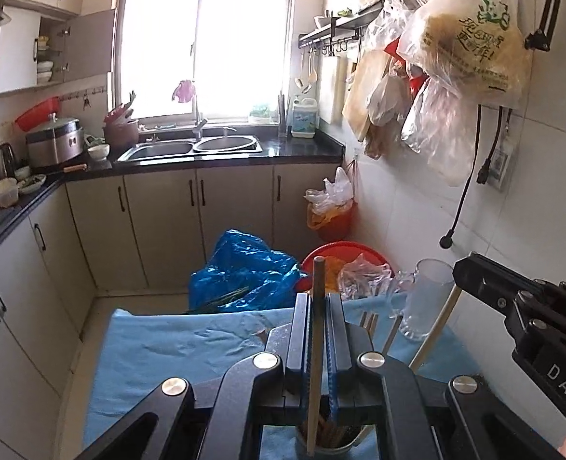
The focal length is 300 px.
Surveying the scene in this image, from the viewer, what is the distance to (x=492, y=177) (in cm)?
52.7

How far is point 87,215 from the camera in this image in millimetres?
1298

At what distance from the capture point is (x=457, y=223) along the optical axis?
66.8cm

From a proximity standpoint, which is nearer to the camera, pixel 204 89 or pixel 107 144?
pixel 107 144

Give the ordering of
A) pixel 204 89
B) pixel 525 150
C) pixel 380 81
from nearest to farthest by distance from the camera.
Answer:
pixel 525 150 < pixel 380 81 < pixel 204 89

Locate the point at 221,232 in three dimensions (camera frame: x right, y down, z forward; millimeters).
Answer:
(-313, 11, 1489)

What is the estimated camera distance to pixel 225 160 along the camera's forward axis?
132.3 centimetres

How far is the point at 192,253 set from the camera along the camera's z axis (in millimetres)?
1514

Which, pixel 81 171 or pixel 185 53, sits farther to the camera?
pixel 185 53

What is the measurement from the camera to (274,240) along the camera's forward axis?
1.571m

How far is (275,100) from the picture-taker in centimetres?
177.1

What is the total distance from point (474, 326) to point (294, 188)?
3.427ft

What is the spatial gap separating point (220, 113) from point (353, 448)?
1.877 meters

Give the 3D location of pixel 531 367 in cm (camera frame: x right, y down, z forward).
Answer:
(8.8, 5.1, 7.0)

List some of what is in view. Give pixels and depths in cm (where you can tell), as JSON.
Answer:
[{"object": "cloth", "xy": [405, 355]}, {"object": "upright chopstick", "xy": [316, 357]}, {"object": "cup", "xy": [326, 453], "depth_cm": 26.5}]

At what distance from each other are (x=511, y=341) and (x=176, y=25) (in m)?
2.195

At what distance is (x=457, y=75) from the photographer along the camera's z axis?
0.410m

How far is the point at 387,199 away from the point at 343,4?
1071 mm
